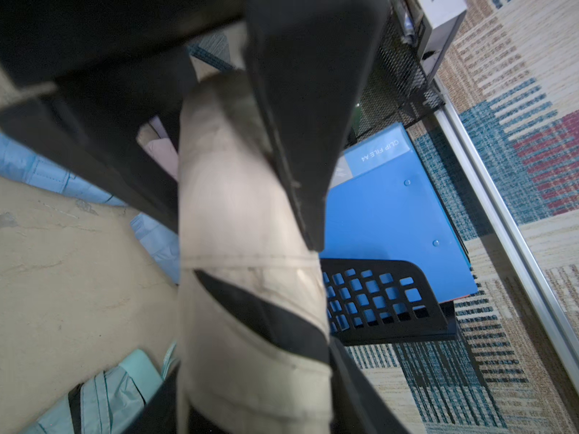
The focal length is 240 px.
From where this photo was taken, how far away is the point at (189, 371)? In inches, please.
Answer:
2.6 in.
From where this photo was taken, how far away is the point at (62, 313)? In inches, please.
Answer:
9.2 in.
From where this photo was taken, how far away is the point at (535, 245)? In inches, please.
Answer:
18.3 in.
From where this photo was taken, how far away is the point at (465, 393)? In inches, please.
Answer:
21.1 in.
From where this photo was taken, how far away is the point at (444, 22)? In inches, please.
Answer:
12.9 in.
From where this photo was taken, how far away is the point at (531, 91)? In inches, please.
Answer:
17.4 in.
